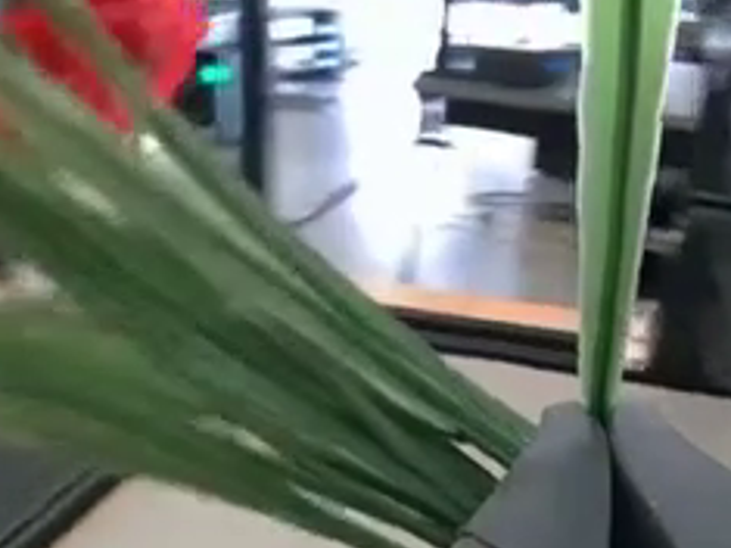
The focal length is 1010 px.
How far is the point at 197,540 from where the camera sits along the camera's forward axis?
0.63 metres

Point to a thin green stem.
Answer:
[636, 35]

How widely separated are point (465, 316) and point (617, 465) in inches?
34.92

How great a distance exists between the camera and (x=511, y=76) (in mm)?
1503

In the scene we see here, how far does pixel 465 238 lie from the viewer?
368.7 centimetres

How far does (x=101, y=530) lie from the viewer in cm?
64.3

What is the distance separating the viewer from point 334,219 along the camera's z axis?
380.8 cm

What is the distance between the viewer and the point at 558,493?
7.9 cm

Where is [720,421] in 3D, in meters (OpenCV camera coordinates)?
(0.286, 0.119, 0.782)

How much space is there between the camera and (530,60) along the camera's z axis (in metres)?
1.49

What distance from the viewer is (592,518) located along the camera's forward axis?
76 mm

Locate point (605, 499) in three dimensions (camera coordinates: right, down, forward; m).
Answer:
(0.020, 0.018, 0.080)
